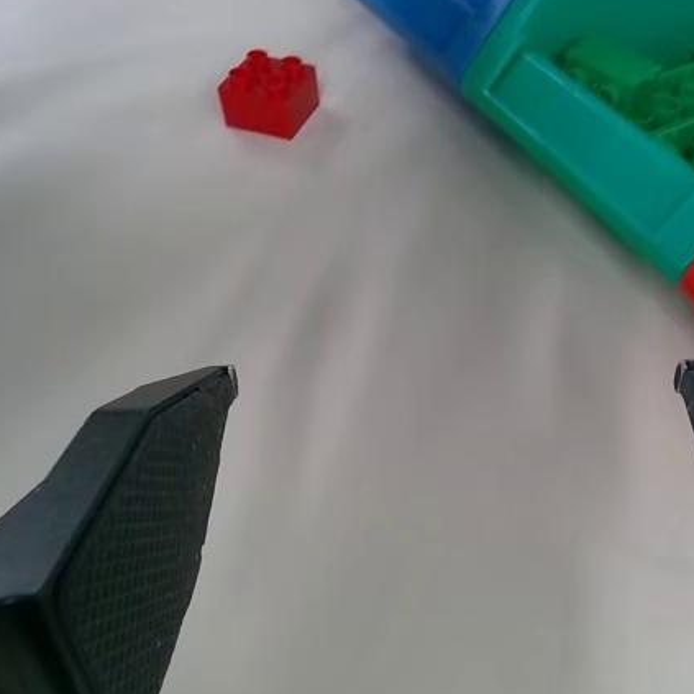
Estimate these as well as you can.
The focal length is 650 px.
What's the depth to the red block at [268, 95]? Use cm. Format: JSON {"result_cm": 25.9}
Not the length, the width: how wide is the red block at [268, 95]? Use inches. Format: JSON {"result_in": 1.6}
